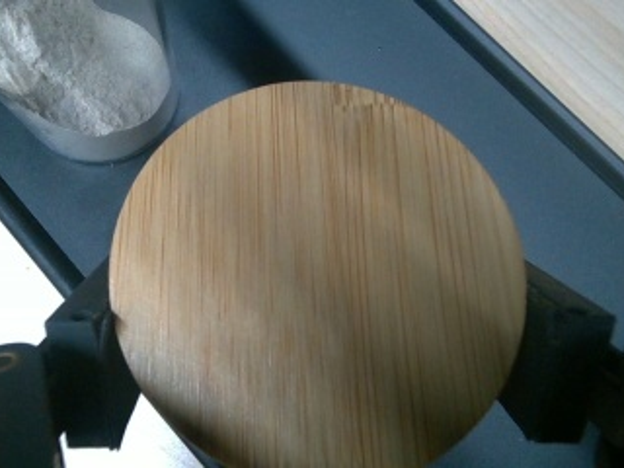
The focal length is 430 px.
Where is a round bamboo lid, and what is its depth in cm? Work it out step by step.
Pixel: (316, 268)
Edges: (110, 273), (523, 273)
Size in the image = 523 - 110 = 413 px
Actual size ~ 5.9 cm
Depth = focal length * actual size / size in the image = 430 * 5.9 / 413 = 6.1 cm
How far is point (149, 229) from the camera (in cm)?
6.3
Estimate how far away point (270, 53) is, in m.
0.180
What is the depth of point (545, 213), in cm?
17.3
